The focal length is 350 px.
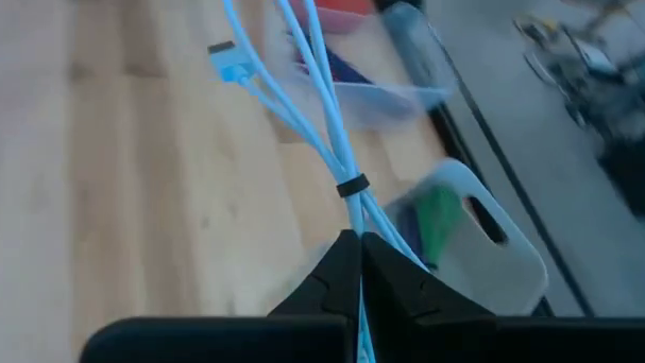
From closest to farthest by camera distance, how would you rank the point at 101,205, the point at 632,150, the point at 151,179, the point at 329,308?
the point at 329,308 → the point at 101,205 → the point at 151,179 → the point at 632,150

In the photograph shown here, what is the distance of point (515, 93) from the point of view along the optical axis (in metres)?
2.469

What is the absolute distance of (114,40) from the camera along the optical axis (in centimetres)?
34.6

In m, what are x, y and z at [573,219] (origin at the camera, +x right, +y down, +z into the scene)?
(1.487, 0.224, 1.997)

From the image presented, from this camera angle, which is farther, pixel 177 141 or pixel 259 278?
pixel 177 141

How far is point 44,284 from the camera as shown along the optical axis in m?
0.232

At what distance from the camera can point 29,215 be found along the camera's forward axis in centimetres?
24.9

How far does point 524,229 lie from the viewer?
5.916 feet

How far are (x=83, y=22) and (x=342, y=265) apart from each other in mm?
400

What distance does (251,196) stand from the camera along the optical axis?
0.319m

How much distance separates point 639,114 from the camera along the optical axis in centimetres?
255.4

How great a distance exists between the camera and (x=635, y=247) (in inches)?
81.69

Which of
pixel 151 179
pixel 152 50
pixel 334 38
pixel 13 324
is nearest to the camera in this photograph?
pixel 13 324

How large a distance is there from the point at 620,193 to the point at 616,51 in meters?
1.640

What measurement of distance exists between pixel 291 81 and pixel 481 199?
233 millimetres

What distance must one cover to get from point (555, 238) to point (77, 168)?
2.187 m

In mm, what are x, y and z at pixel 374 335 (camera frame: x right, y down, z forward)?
(13, 38, 84)

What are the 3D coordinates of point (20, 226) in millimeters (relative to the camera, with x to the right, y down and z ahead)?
(-214, 32, 244)

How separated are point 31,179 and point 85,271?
85 mm

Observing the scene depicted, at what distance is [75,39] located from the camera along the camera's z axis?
33.1cm

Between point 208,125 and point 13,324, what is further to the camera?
point 208,125

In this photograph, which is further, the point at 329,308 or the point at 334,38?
the point at 334,38

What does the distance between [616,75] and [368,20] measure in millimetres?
3514
